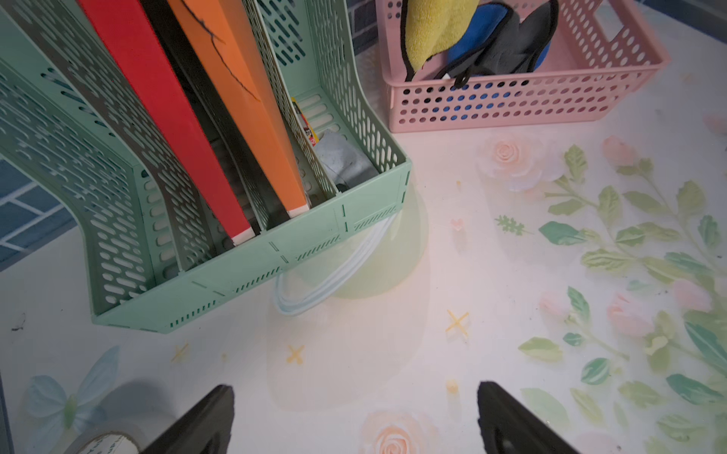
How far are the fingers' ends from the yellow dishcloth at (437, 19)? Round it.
31 cm
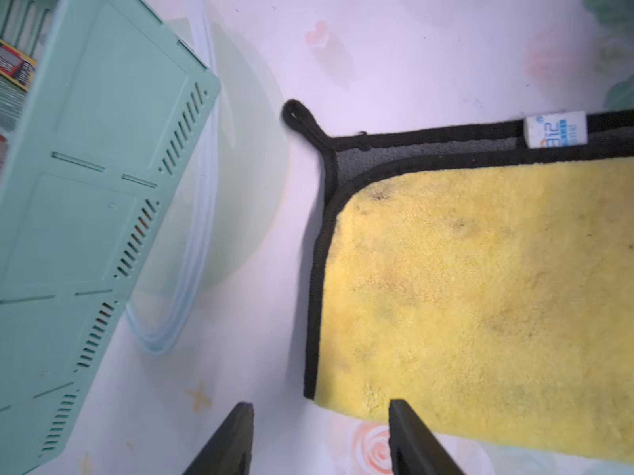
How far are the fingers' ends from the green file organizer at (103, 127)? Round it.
16 cm
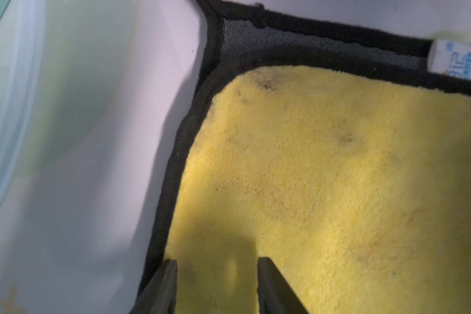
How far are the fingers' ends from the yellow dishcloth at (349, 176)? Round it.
7 cm
